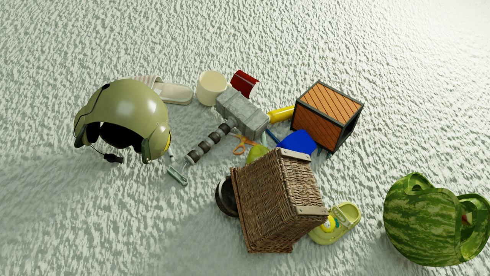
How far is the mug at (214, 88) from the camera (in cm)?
119.5
